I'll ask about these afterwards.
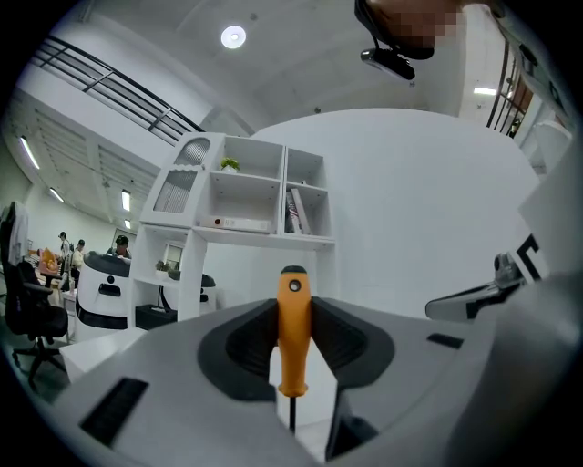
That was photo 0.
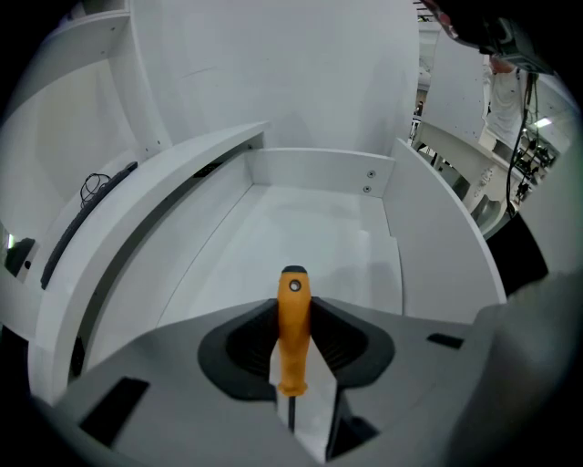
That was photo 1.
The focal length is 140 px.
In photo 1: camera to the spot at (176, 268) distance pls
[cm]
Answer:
15.7 cm
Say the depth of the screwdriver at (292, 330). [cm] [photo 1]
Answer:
9.9 cm
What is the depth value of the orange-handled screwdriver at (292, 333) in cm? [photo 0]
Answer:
9.8 cm
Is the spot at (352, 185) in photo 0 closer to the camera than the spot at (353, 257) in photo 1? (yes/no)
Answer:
No
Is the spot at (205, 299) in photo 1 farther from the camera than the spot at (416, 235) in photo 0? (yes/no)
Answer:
No
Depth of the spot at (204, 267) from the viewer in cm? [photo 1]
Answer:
17.6 cm
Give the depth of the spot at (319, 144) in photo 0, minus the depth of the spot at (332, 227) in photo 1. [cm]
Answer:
116.0 cm
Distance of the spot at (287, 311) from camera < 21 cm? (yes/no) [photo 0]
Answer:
Yes
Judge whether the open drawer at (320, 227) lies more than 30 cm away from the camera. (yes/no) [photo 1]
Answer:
No
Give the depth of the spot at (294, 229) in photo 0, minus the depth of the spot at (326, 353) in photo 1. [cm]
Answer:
60.7 cm
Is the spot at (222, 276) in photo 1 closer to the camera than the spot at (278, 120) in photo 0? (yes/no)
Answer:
Yes
